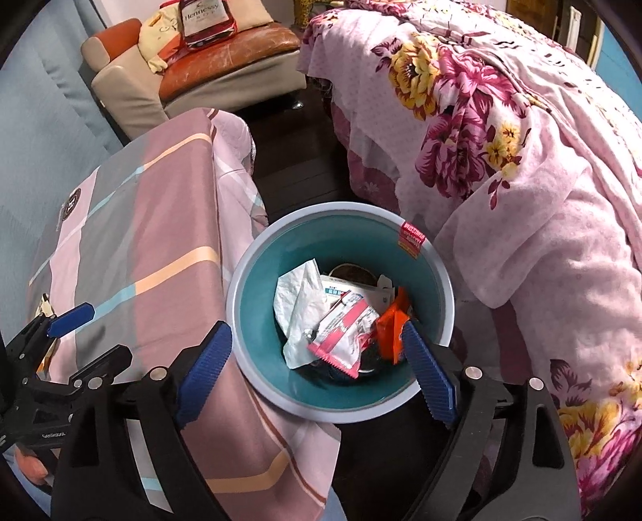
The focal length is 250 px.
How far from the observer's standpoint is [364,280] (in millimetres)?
391

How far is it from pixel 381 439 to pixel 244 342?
53.1cm

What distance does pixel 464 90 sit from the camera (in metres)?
0.176

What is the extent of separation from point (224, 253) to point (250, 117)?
1.145 meters

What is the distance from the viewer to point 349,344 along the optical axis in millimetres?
267

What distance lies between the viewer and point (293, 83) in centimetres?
91.2

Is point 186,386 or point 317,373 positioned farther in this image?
point 317,373

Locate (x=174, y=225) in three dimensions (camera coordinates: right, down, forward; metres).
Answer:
(-0.156, -0.036, 0.236)

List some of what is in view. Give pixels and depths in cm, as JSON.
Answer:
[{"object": "teal bin", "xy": [257, 280], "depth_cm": 29.1}, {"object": "pink-and-silver wrapper", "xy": [341, 338], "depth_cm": 26.9}, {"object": "orange wrapper", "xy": [391, 326], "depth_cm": 26.8}]

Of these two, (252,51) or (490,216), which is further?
(252,51)

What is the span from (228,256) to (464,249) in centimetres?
26.5

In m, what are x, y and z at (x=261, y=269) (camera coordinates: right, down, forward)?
(-0.067, 0.014, 0.292)

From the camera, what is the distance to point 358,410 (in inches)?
7.51

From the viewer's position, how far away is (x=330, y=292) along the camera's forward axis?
0.324 metres

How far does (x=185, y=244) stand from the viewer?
22.4 cm

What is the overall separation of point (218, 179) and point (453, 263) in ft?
1.147

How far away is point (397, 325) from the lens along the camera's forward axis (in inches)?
10.23

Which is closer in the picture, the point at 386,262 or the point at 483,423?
the point at 483,423
